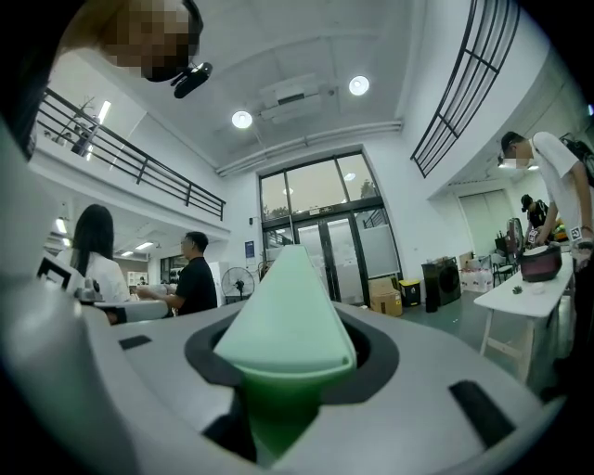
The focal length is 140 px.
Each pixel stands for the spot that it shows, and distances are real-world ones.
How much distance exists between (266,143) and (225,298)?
4.685m

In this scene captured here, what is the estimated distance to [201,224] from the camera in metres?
2.997

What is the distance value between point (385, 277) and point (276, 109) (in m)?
4.627

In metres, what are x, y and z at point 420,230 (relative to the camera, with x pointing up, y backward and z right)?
(0.099, -2.549, 2.775)

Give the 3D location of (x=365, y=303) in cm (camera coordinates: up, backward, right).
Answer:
(-156.3, -281.2, 154.0)

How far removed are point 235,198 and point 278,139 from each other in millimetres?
2320

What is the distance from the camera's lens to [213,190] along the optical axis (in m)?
3.717

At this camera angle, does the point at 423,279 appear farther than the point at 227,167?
No

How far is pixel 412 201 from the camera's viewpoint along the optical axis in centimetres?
270.1

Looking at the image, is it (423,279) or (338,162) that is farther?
(338,162)

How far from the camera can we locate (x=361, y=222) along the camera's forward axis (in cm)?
324.1

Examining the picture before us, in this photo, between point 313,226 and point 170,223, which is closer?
point 170,223

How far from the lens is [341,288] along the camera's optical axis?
3036 mm

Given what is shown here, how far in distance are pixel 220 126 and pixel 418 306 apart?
6.641 m

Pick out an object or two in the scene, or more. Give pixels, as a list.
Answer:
- folder (283,320)

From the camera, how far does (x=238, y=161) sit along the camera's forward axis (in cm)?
373.9

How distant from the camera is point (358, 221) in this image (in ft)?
10.699

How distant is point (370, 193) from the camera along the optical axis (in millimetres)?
3315
